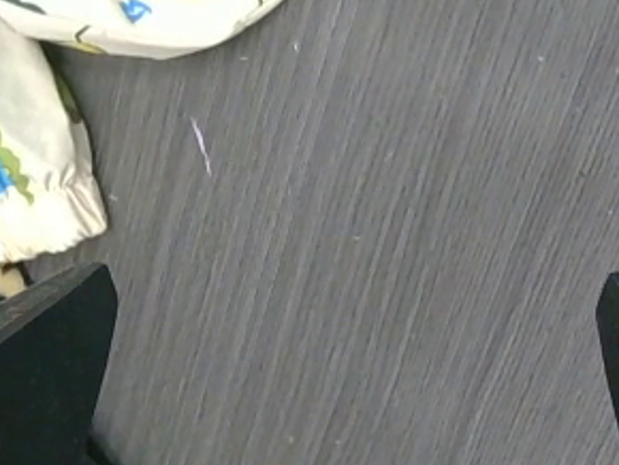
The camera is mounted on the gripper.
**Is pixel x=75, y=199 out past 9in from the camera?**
yes

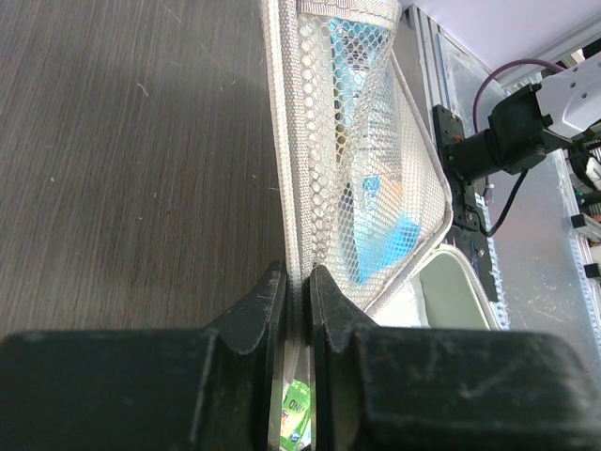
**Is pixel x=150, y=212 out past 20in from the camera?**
no

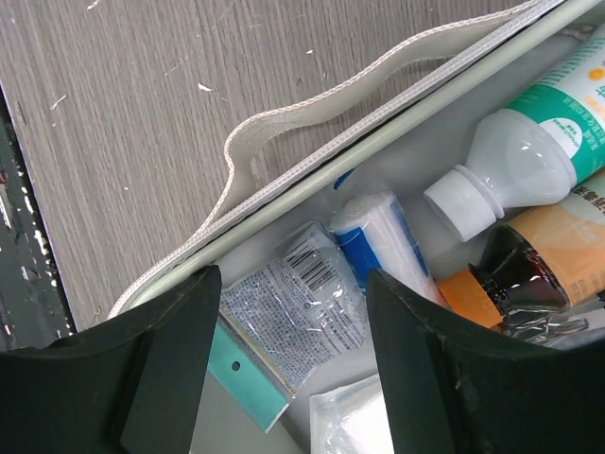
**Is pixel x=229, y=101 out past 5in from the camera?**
yes

